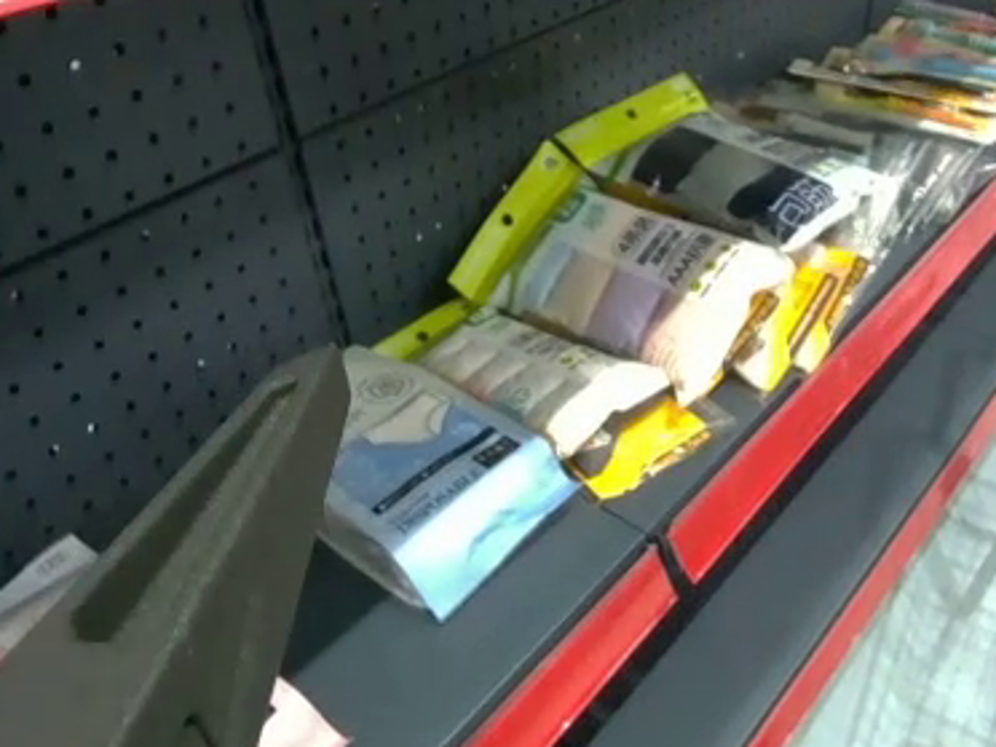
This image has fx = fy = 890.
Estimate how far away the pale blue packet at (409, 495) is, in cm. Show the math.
Actual size ≈ 12.9 cm
Edge pixels: (357, 570), (476, 399)
Size in pixels = √((476 − 357)² + (570 − 399)²) = 208 px
Depth = focal length × actual size / size in pixels = 890 × 12.9 / 208 = 55.2 cm
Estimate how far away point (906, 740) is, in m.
0.978
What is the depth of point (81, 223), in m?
0.505
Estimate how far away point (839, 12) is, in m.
1.057
